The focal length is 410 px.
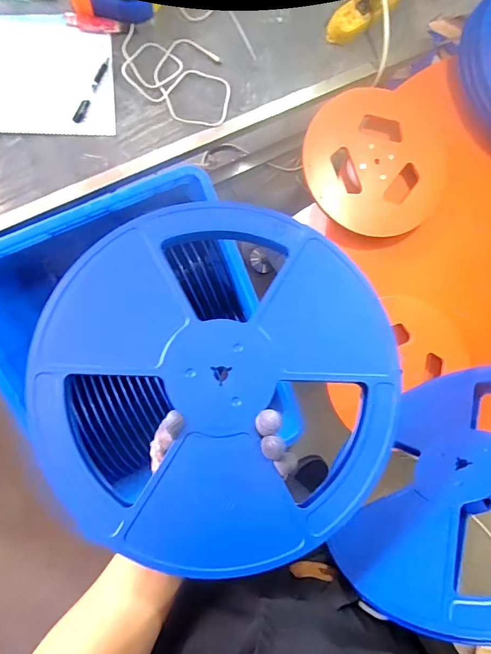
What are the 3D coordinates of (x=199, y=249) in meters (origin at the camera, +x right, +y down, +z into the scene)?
(-0.043, -0.072, 0.379)

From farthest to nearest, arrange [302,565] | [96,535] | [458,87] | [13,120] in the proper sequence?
[458,87] → [13,120] → [302,565] → [96,535]

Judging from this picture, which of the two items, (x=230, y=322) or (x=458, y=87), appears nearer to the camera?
(x=230, y=322)

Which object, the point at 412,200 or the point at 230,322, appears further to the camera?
the point at 412,200

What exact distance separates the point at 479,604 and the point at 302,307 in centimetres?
27.0

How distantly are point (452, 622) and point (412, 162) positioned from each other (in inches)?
28.14

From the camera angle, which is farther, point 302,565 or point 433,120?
point 433,120

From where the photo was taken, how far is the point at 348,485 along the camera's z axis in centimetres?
35.5

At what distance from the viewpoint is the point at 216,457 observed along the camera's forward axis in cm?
35.2

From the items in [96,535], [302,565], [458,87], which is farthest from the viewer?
[458,87]

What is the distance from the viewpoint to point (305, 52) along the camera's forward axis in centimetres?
83.7

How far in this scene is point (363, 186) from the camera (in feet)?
2.461

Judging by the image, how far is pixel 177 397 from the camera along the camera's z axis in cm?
35.8

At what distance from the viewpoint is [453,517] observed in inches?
14.96

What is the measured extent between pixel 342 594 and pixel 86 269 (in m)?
0.384

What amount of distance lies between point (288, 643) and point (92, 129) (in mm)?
824

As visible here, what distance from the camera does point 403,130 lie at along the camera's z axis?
2.573 feet

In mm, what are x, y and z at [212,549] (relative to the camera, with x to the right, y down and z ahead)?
(-27, 183, 337)

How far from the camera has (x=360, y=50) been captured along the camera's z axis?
2.776 ft

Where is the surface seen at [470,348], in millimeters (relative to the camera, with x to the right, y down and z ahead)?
(548, 52, 992)

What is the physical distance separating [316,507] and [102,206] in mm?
582

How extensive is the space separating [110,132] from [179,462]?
0.668m

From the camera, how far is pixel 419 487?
17.02 inches
